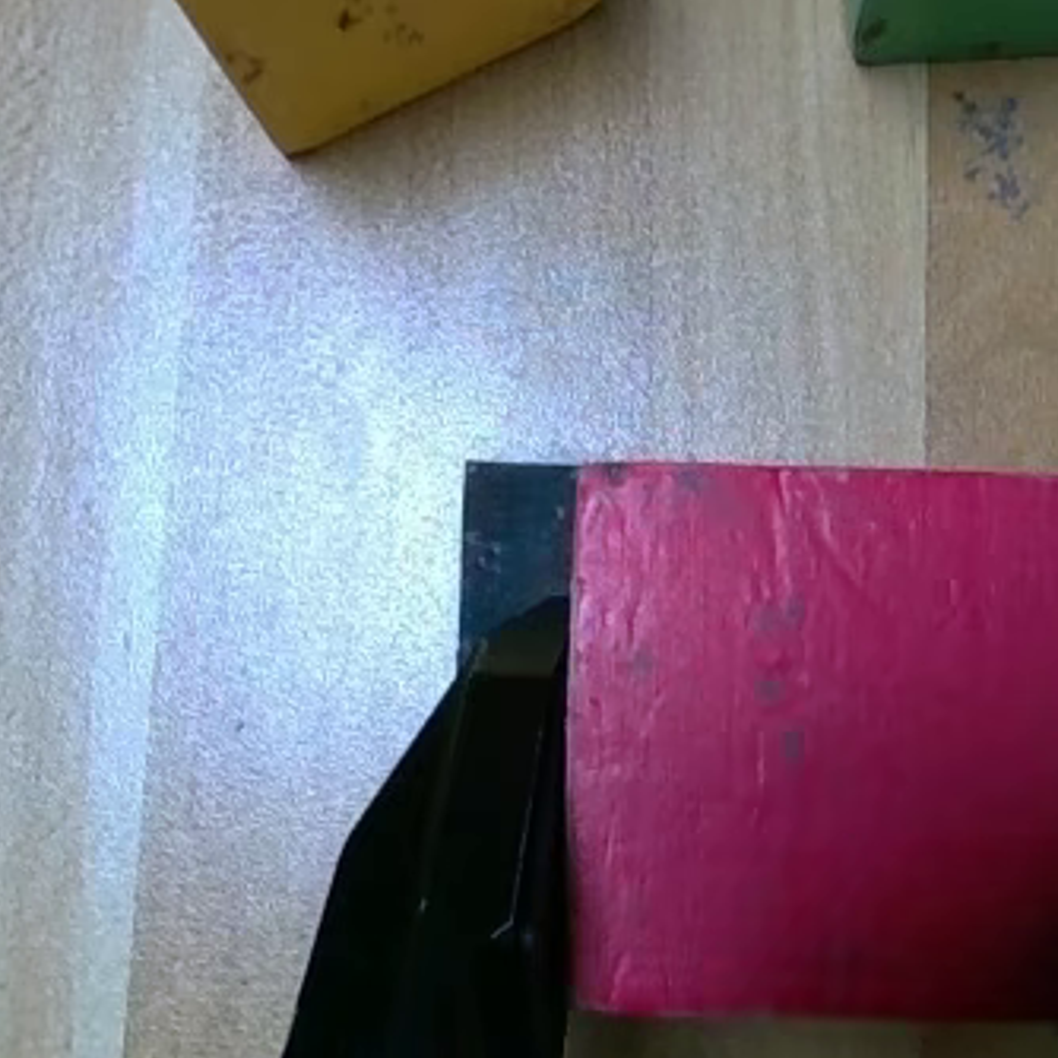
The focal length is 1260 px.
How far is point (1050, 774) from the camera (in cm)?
9.3
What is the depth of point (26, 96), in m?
0.14
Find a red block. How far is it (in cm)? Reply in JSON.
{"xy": [841, 698], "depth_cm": 9.4}
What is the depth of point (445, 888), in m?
0.09
